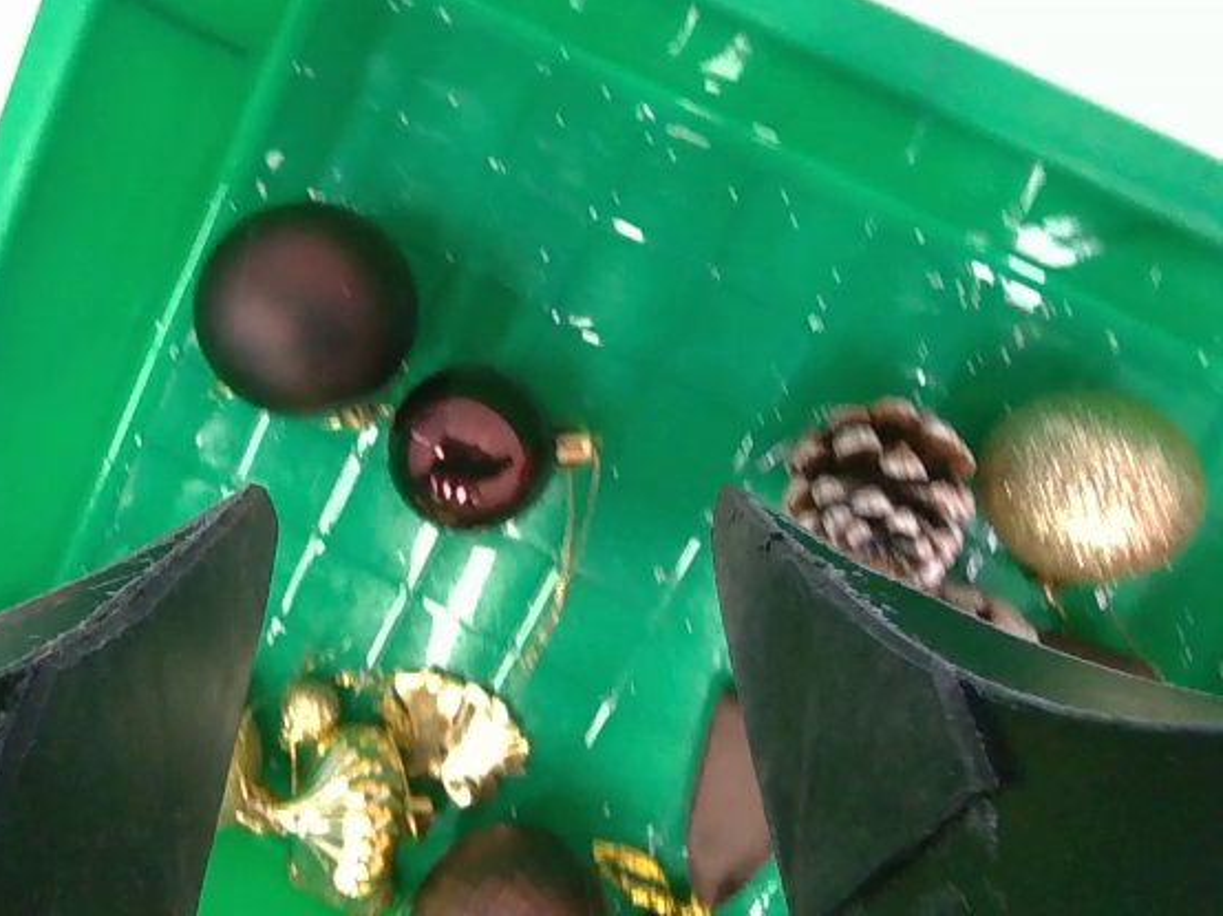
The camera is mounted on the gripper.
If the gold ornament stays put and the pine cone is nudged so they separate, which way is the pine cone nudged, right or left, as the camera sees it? right
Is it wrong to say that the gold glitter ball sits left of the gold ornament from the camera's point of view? yes
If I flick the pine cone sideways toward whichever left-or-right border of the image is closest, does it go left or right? right
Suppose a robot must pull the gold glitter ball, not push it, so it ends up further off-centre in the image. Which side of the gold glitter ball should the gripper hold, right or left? right
